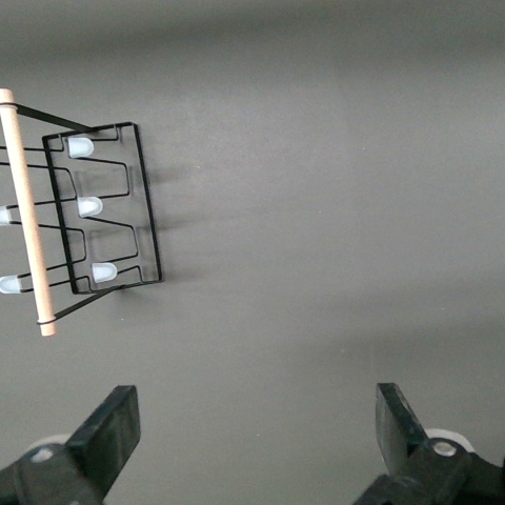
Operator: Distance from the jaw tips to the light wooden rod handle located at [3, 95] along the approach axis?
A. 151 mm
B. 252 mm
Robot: B. 252 mm
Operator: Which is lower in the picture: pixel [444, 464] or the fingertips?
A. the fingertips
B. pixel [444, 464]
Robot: B. pixel [444, 464]
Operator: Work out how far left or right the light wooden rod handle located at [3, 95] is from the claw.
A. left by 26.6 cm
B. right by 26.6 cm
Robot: A. left by 26.6 cm
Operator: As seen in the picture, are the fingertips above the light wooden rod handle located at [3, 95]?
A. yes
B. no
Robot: B. no
